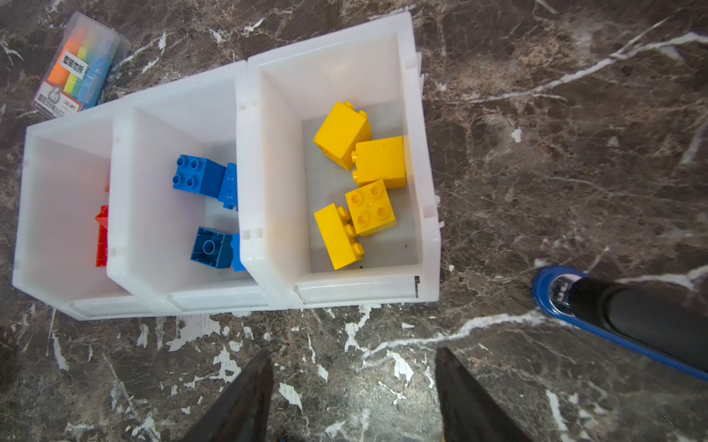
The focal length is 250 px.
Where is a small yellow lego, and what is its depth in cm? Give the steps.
Position in the image: (367, 200)
Edges: (362, 186), (378, 231)
Apparent size = √((378 − 362)² + (231 − 186)²) = 48 px
True size ≈ 3.5 cm
Distance = focal length × true size ÷ apparent size = 250 × 3.5 ÷ 48 = 18.2 cm
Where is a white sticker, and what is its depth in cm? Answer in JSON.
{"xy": [75, 65], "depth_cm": 32.4}
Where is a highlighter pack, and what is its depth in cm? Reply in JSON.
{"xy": [92, 51], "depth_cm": 32.3}
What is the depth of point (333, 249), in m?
0.201
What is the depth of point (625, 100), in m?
0.195
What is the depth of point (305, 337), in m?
0.234
